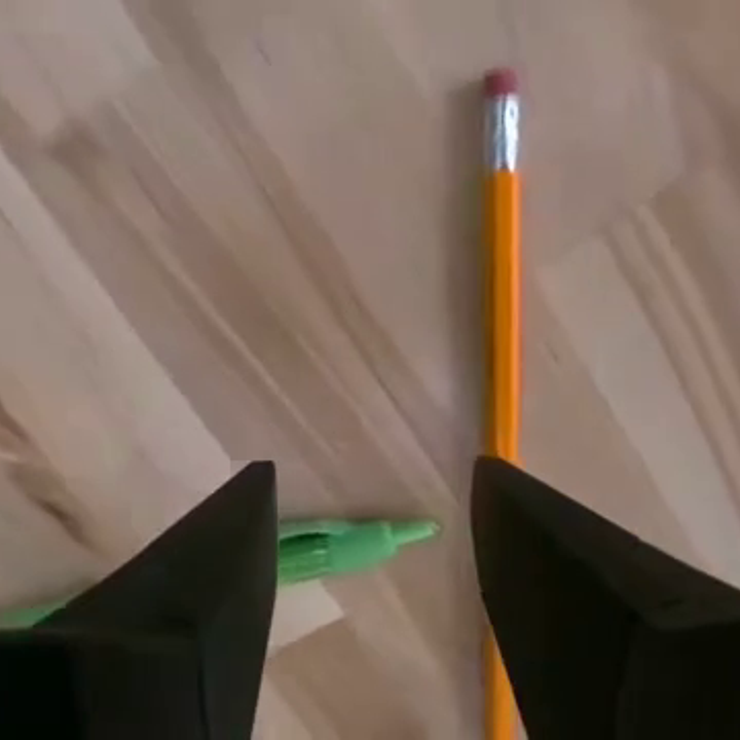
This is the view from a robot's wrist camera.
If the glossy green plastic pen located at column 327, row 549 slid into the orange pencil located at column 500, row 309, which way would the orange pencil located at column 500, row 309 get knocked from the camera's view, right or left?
right

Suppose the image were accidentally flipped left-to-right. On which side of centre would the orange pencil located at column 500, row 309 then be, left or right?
left

